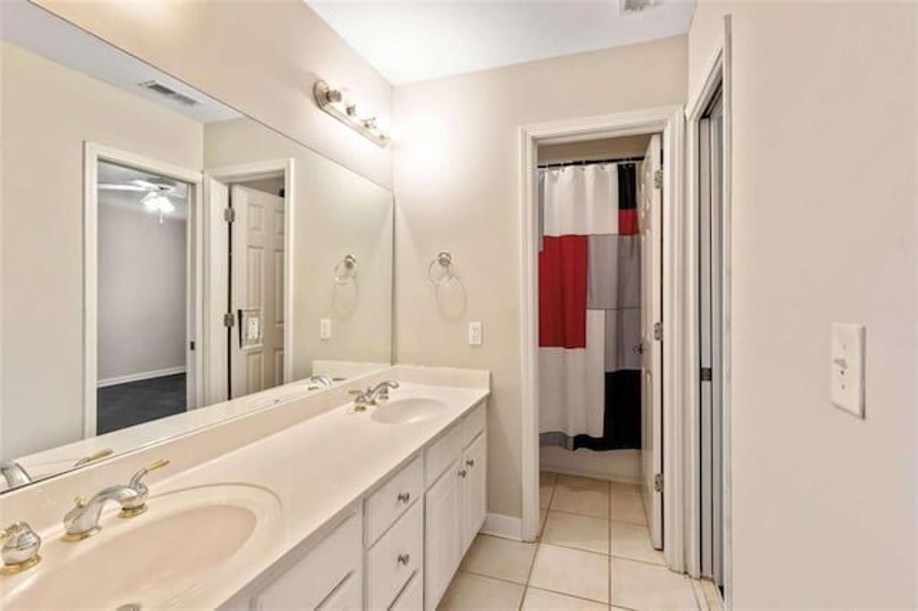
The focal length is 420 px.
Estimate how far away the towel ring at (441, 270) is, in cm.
232.4
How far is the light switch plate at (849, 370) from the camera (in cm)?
59.8
